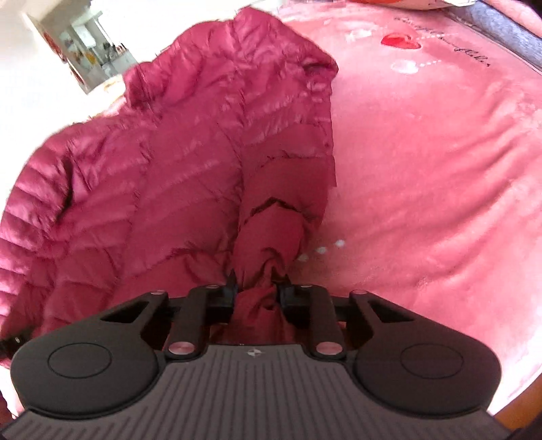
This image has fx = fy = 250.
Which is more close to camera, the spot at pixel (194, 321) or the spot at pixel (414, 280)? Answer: spot at pixel (194, 321)
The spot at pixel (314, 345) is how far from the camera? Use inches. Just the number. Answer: 2.5
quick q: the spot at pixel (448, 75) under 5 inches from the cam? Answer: No.
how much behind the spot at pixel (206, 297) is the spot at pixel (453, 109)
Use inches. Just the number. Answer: 3.5
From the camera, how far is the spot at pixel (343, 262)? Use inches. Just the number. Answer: 5.9
